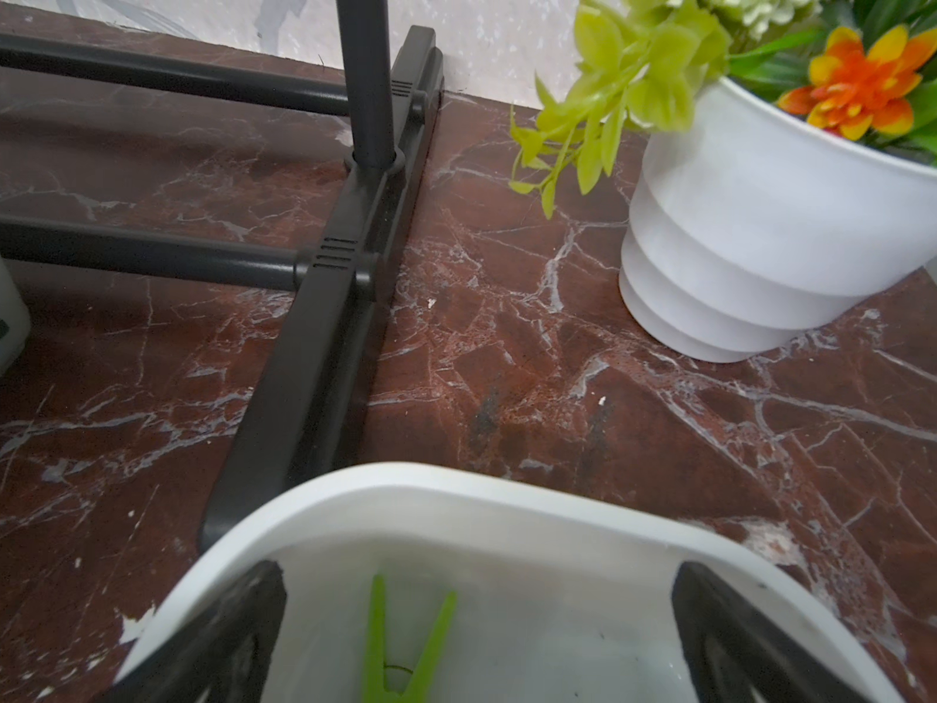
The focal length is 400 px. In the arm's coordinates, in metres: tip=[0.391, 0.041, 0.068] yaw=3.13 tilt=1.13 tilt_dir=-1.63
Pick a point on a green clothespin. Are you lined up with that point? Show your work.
Green clothespin: pixel (373, 679)
Spot straight below the gripper: (462, 610)
Offset right in the picture ≈ -0.027 m
Offset up in the picture ≈ -0.017 m
Picture right, in the arm's axes = (cos(yaw), sin(yaw)) = (cos(3.13), sin(3.13)) = (-1.000, 0.012)
Picture up, in the arm's axes = (-sin(yaw), cos(yaw)) = (-0.012, -1.000)
Move = offset right × picture right + offset up × picture up = -0.027 × (-1.000, 0.012) + (-0.017) × (-0.012, -1.000) = (0.027, 0.017) m
New position = tip + move = (0.391, 0.041) + (0.027, 0.017) = (0.418, 0.058) m
Length of the move = √(0.027² + 0.017²) = 0.032 m
Lined up (within 0.02 m)? 0.032 ≥ 0.02, so no
